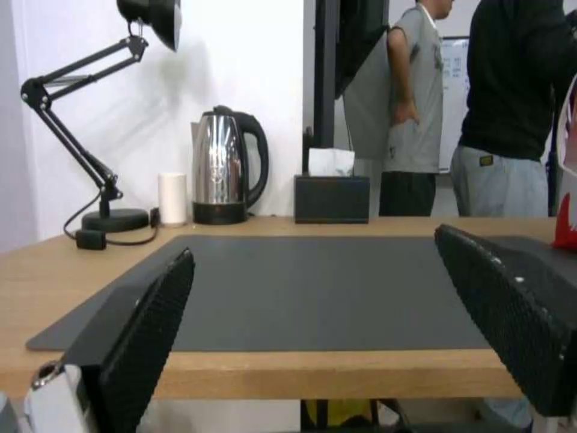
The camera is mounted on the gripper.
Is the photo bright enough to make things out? Yes, the room is well lit and the main objects are easy to see, though the image is a little soft.
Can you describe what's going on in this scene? A gripper's two dark, textured fingers reach toward a wooden table with a large grey mat on it. Along the back are a black desk lamp, a white cylinder, a kettle and a dark box with white tissue sticking out. Two people stand behind the table on the right, with their heads out of view.
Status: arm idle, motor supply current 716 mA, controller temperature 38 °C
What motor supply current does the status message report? 716 mA
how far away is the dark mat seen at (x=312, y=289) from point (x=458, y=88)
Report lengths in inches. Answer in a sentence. That's roughly 103.0 inches.
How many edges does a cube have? 12 edges
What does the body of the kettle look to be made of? Shiny metal, probably stainless steel
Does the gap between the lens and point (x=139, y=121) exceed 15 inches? yes
